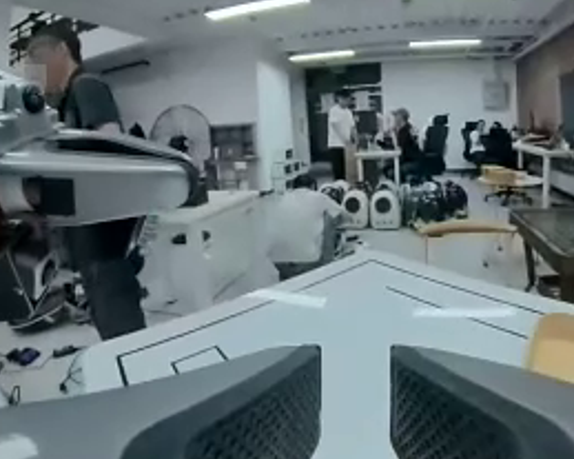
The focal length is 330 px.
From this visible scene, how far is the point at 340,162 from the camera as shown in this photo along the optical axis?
4709 millimetres

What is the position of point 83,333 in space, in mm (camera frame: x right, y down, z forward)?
(-1286, 671, 2030)

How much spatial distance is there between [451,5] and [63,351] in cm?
578.6

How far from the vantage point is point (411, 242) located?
3101 millimetres

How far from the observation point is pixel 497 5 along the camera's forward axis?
3.62 m

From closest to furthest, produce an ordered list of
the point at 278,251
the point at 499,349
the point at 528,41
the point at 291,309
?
1. the point at 499,349
2. the point at 291,309
3. the point at 278,251
4. the point at 528,41

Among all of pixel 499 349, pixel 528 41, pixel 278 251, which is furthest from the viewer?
pixel 528 41

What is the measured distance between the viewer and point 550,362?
33.4cm

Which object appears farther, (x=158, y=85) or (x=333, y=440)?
(x=158, y=85)

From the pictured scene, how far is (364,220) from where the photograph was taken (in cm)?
360.4

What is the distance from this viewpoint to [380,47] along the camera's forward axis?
4968mm

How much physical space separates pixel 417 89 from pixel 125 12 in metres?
4.63

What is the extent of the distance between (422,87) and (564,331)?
5597 millimetres

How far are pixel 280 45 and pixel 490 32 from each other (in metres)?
3.72

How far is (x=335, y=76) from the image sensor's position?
17.394 ft

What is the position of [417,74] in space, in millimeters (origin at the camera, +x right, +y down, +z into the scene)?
(2152, -2601, 4950)

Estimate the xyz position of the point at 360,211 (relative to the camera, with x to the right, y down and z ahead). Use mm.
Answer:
(787, -183, 3593)

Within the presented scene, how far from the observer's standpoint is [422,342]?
443 millimetres

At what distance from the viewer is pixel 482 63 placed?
4.63 meters

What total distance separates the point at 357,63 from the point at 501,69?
2582 mm

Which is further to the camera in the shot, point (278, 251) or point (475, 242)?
point (475, 242)

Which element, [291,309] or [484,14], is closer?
[291,309]

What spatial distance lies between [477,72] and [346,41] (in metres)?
2.35
